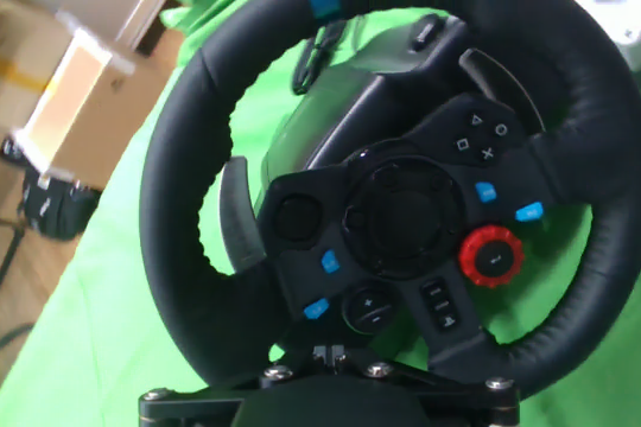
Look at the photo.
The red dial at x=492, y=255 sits 0.30 meters from the camera.
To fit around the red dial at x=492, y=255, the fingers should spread 0.03 meters.
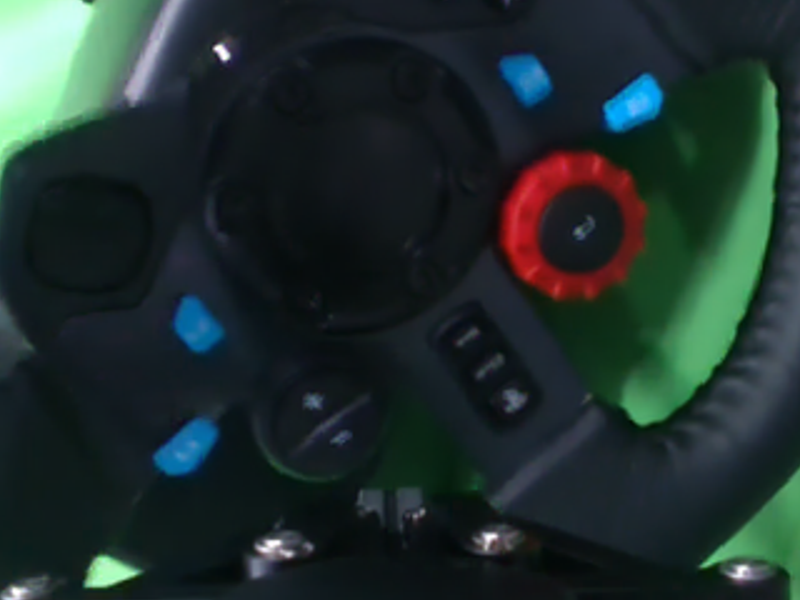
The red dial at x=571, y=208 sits 0.27 meters from the camera.
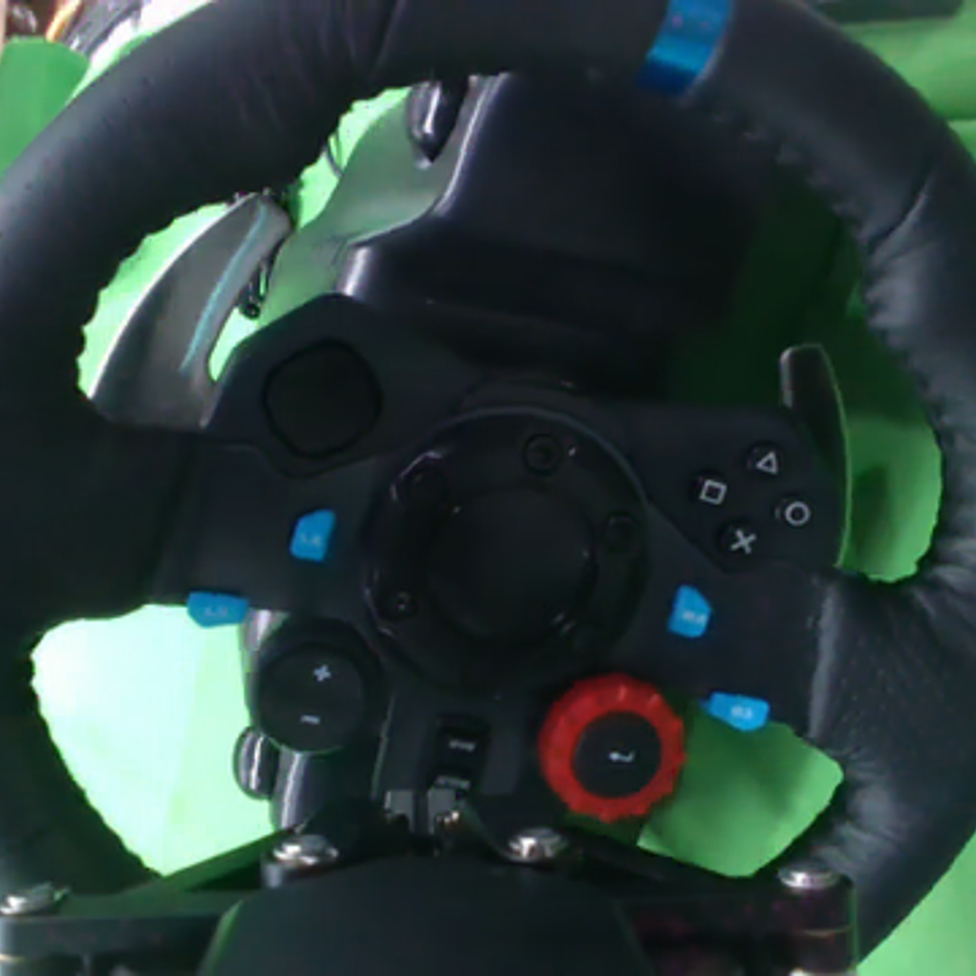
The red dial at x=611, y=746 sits 0.30 meters from the camera.
